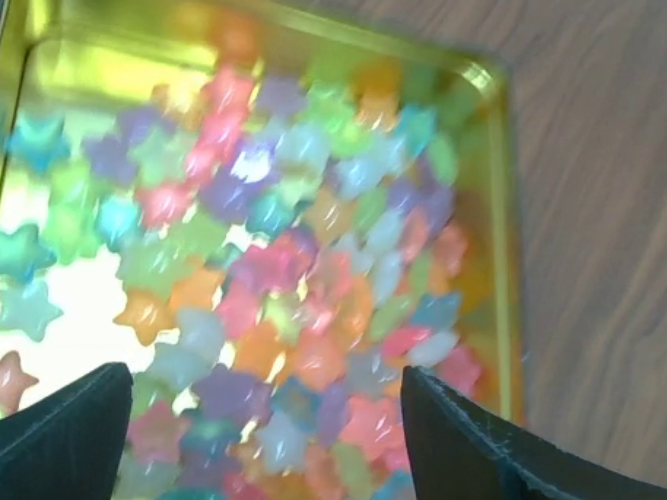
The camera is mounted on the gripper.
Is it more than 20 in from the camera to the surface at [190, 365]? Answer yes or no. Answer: no
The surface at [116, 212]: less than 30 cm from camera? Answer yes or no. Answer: yes
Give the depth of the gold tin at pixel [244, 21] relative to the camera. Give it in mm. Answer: 208 mm
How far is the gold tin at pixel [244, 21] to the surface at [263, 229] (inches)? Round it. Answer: 3 in
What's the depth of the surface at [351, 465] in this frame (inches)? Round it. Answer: 7 in
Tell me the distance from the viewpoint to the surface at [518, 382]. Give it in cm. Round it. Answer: 19 cm
